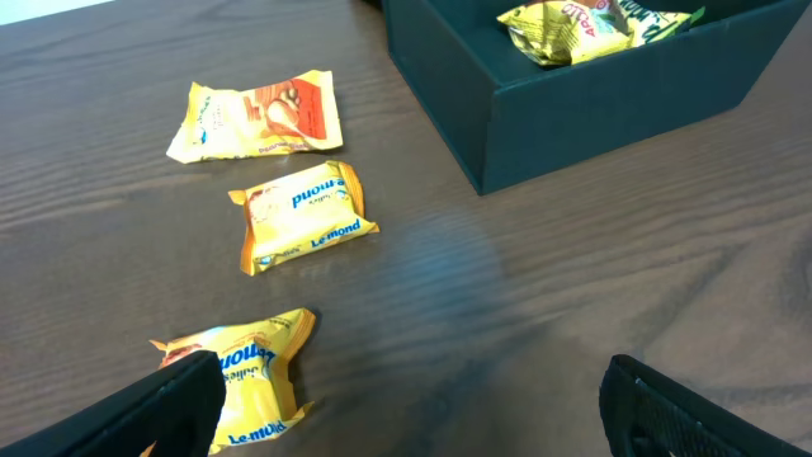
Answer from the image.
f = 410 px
Q: To get my fingers lined up with the box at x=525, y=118, which way and how far do I move sideways?
A: 62 millimeters right
Q: What's the camera's distance to the box?
A: 218 millimeters
Q: does the gripper need to shift right to line up with the yellow packet at x=302, y=208
A: No
